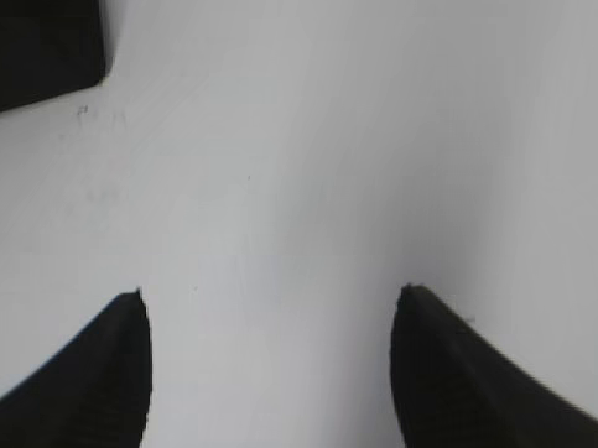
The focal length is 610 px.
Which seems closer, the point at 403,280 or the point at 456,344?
the point at 456,344

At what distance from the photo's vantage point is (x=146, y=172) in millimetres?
396

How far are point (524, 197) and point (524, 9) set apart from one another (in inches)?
4.82

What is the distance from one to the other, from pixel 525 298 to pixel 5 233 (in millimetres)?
340

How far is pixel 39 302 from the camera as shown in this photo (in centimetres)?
39.4

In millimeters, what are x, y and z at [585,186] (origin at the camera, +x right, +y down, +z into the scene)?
(184, -24, 399)

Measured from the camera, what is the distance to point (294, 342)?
1.296 feet

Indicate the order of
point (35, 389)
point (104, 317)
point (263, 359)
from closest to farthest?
point (35, 389)
point (104, 317)
point (263, 359)

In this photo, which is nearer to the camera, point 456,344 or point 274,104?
point 456,344

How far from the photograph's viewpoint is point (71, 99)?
0.397 meters

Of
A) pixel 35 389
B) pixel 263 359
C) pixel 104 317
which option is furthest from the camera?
pixel 263 359

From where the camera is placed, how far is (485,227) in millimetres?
398

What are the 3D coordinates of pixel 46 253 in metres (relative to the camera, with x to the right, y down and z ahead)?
(-0.165, 0.019, 0.395)

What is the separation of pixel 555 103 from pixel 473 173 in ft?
0.228

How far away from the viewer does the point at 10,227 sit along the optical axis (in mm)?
395

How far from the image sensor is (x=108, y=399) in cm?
9.2

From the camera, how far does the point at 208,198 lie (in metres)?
0.396

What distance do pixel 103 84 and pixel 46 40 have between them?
5.8 centimetres

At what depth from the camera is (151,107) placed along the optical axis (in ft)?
1.302

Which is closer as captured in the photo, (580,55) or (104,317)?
(104,317)

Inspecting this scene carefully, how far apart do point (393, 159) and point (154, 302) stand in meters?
0.182

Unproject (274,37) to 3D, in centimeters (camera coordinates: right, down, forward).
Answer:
(-1.6, -12.3, 39.8)

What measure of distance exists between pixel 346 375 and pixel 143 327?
300 mm
